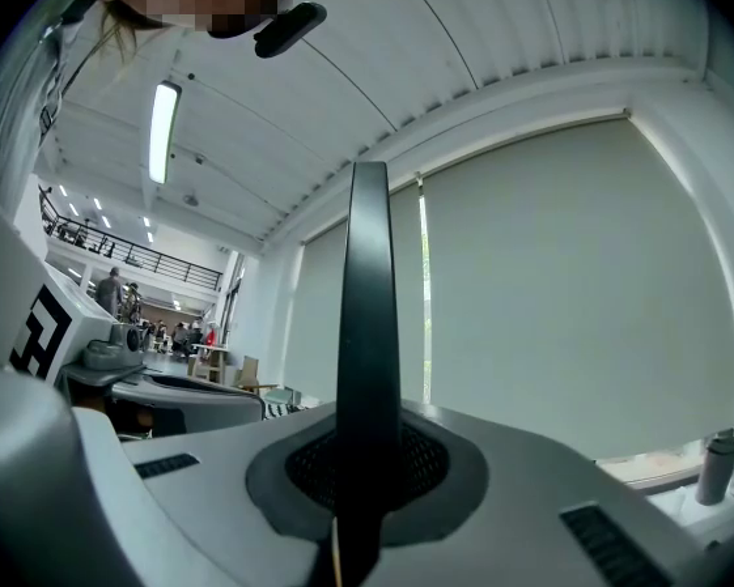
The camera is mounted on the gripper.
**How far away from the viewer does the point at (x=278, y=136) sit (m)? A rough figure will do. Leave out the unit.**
1.56

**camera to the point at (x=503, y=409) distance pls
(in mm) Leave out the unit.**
777

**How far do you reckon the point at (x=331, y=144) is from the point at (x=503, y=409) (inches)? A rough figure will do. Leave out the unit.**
97

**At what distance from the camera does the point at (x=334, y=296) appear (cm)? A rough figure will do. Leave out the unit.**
193

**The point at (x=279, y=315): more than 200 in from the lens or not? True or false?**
False.

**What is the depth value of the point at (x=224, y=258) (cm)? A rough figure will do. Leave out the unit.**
677

